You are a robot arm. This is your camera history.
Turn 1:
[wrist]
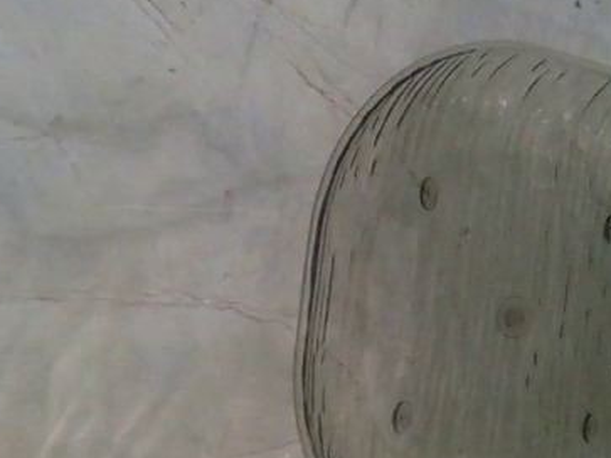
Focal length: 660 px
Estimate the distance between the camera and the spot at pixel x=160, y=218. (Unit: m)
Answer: 0.163
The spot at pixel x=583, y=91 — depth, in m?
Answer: 0.205
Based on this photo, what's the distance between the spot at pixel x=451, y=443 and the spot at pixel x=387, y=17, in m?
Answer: 0.121
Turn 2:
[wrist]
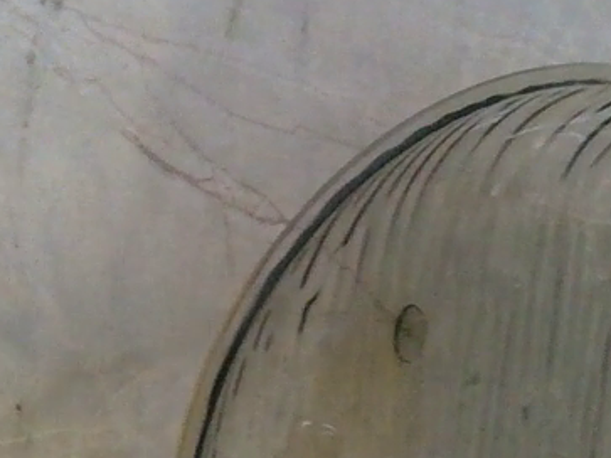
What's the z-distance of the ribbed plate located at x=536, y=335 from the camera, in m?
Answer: 0.112
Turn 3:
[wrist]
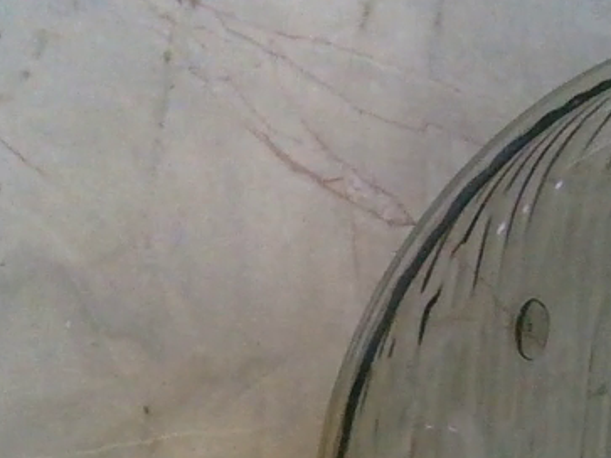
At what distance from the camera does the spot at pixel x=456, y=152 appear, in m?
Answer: 0.090
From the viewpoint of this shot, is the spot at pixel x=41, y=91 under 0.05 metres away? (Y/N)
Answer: N
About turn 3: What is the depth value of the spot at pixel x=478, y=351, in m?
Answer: 0.094
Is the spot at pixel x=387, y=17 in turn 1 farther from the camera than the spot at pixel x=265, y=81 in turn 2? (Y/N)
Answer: Y
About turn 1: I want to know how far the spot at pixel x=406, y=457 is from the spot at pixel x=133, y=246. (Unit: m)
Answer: 0.093
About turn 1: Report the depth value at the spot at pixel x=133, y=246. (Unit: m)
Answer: 0.161
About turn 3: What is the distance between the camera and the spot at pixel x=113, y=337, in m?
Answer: 0.082
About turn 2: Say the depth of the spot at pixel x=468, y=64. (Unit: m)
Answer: 0.102
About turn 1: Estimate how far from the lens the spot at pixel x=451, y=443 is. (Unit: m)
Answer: 0.184
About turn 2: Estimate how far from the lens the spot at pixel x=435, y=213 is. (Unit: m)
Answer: 0.102
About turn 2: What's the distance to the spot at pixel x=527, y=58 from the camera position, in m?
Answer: 0.105
